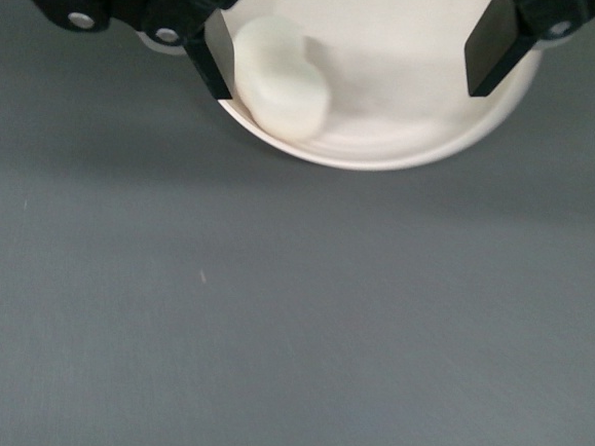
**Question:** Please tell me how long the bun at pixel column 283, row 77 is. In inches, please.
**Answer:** 2.7

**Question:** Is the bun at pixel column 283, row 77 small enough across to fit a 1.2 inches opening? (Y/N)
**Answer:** N

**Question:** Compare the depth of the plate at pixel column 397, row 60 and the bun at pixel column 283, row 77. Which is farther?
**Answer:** plate

